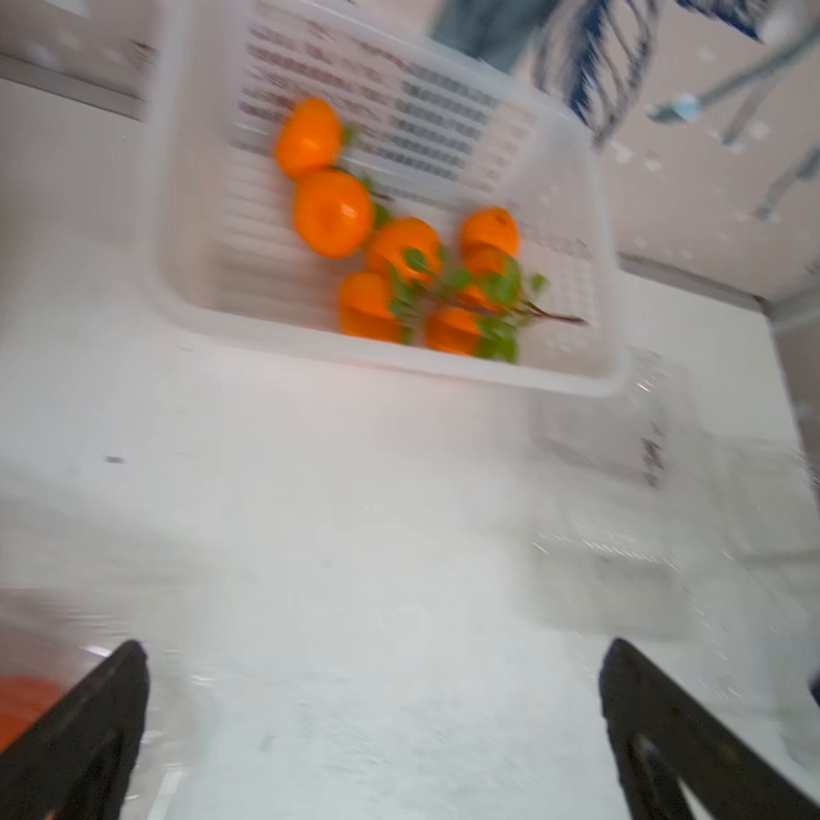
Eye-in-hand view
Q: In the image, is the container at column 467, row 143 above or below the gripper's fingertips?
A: above
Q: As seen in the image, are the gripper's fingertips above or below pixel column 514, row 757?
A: above
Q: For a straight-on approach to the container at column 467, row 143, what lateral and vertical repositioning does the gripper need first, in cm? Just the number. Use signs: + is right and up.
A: 9.1, 9.4
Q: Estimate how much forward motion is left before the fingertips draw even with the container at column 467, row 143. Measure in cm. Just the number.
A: 42.7
